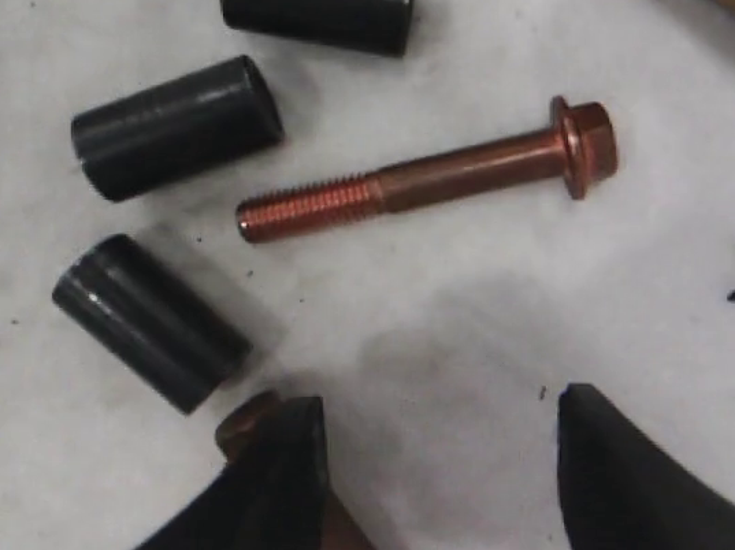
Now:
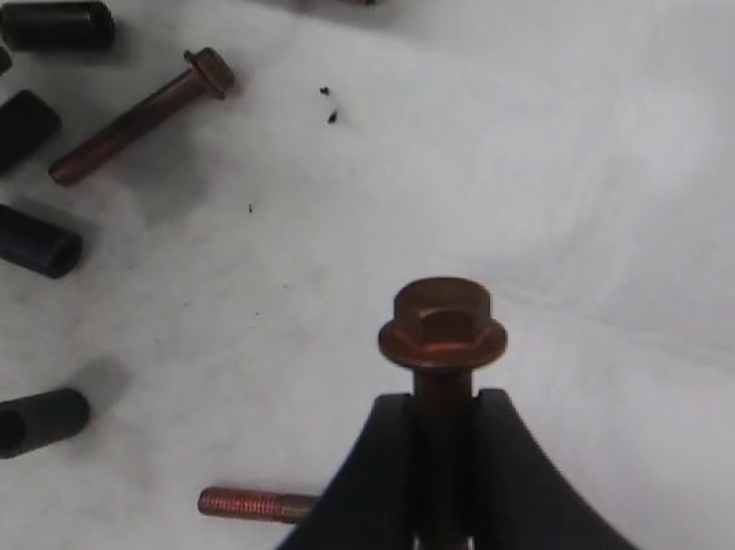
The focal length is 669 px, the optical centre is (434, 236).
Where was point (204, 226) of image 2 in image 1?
[458, 392]
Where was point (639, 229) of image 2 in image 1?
out of view
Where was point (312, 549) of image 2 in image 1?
on the gripper
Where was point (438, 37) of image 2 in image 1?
out of view
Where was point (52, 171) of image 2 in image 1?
[241, 212]
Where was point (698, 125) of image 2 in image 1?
out of view
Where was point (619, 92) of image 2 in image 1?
out of view
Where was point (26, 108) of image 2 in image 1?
[246, 98]
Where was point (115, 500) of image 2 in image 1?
out of view
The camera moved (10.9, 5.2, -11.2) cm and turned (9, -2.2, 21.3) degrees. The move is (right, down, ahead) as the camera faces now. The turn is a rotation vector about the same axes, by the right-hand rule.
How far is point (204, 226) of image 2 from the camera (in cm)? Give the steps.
Same point in image 1: (458, 392)
Lens distortion: small
With the camera's turn undone = (458, 392) rotated by (-9, 2.2, -21.3) degrees = (563, 481)
Disparity in x = 563 - 204 = 359 px
Pixels from centre = 563 - 434 = 129 px
Depth = (focal length × move right - pixels from centre × move ahead) / disparity = (669 × 10.9 - 129 × (-11.2)) / 359 = (7292.1 - (-1444.8)) / 359 = 8736.9 / 359 = 24.3 cm
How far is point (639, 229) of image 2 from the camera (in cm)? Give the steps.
Same point in image 1: out of view, so can't triangulate
Depth ≈ 24.4 cm
